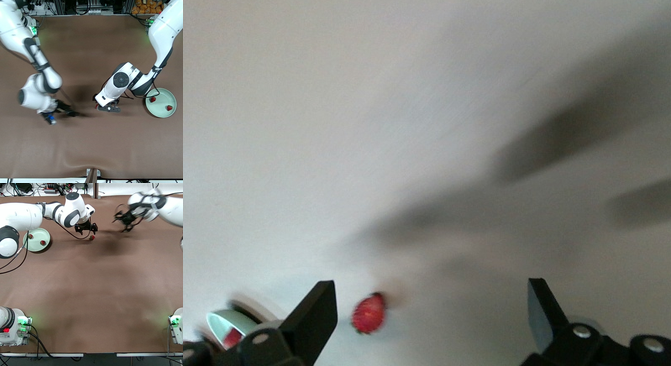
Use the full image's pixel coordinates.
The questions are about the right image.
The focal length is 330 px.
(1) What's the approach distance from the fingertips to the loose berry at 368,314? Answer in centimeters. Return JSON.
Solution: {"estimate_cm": 13.3}
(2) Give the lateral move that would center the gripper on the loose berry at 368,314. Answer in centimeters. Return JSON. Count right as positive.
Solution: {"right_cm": -6.8}
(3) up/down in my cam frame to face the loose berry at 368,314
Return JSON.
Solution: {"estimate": "down"}
